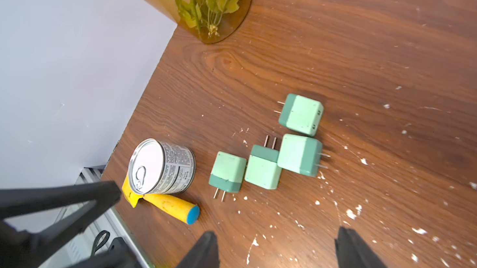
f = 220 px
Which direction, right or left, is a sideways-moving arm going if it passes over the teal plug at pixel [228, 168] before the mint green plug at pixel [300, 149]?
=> right
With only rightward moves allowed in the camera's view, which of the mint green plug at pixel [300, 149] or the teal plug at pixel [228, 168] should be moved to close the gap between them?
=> the teal plug
